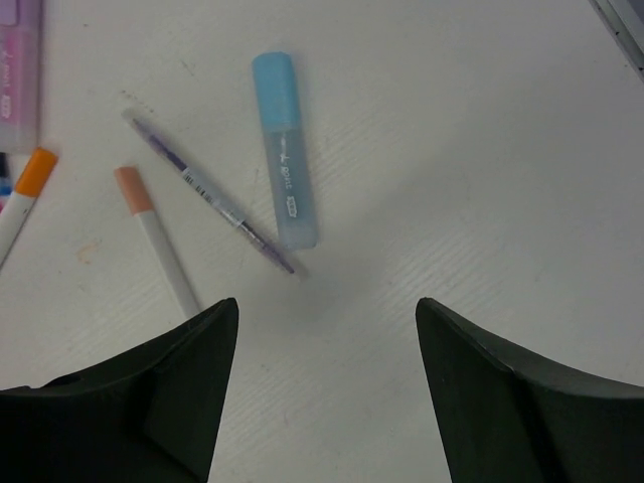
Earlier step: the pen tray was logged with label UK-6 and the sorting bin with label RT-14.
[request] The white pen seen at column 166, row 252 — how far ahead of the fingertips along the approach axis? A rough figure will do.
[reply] 80 mm
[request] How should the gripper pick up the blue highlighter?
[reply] Grip gently across its narrow sides.
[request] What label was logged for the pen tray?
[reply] Label UK-6
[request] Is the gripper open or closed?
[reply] The gripper is open, with nothing between its fingers.
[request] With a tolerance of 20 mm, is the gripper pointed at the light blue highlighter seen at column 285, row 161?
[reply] no
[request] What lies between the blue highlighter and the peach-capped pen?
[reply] A thin purple pen lies between them.
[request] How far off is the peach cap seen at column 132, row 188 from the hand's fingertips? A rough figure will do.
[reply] 167 mm
